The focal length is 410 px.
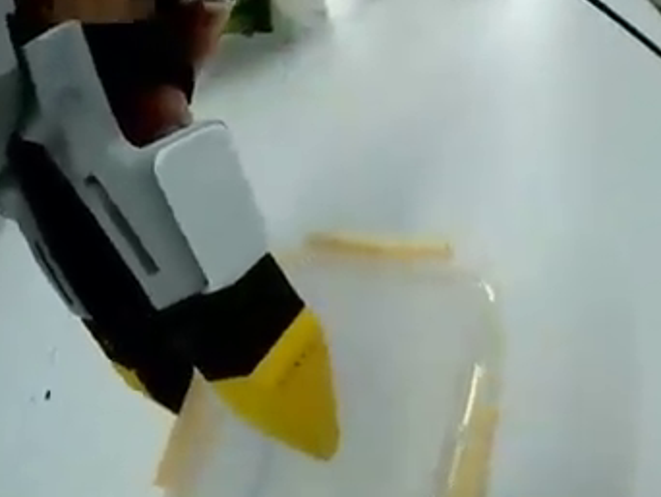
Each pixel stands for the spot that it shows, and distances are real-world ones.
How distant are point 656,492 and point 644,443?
0.082ft

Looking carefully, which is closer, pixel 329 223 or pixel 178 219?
pixel 178 219

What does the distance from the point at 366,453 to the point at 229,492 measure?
0.083 metres

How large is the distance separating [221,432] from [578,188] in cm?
27.1

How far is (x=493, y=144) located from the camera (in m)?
0.282

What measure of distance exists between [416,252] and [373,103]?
18.5 cm

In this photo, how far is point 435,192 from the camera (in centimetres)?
27.0

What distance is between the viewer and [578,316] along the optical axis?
0.184 m

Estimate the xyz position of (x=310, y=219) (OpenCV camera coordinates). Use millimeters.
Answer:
(-15, -21, 297)

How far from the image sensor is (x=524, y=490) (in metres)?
0.144

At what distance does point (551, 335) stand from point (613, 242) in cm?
7.5

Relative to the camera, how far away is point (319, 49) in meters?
0.499

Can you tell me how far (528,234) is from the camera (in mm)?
224

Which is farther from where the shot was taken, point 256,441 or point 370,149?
point 370,149

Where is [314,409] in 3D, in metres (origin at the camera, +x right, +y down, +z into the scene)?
(-0.005, 0.040, 0.099)

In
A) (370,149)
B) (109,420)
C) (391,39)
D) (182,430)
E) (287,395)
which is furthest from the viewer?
(391,39)

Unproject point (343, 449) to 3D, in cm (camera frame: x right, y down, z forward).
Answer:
(0.5, 10.0, 18.8)

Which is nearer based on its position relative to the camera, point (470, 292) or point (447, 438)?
point (447, 438)

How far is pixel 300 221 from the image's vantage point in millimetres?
299

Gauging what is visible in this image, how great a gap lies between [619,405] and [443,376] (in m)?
0.092

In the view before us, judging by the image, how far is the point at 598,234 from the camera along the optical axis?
20.7 cm

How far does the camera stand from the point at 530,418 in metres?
0.163

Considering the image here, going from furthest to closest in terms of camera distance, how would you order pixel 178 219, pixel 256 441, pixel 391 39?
pixel 391 39, pixel 256 441, pixel 178 219
